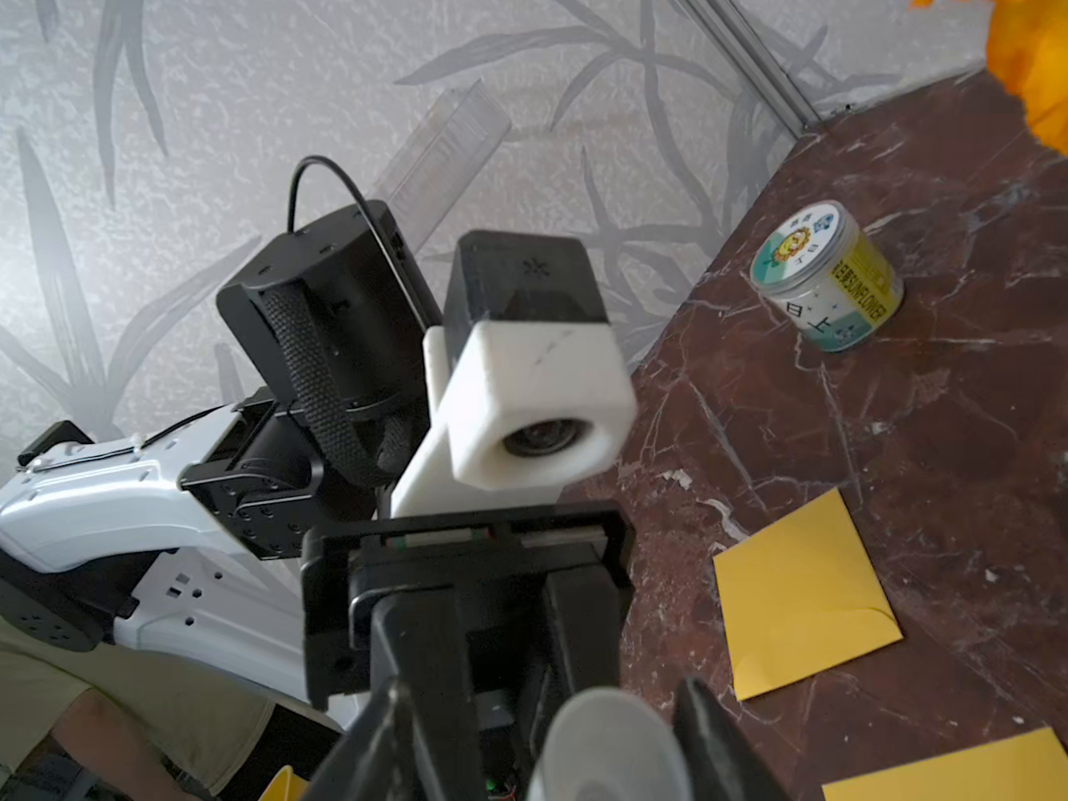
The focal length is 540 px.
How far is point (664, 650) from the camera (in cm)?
43.0
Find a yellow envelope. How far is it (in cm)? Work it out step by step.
Position in the image: (803, 596)
Endpoints: (724, 624), (869, 562)
Span in pixels = √((869 − 724)² + (624 − 562)²) = 158 px
Real span ≈ 10.6 cm
Distance = focal length × real span / span in pixels = 540 × 10.6 / 158 = 36.2 cm
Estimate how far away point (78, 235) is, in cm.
61.7
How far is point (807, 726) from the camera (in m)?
0.315
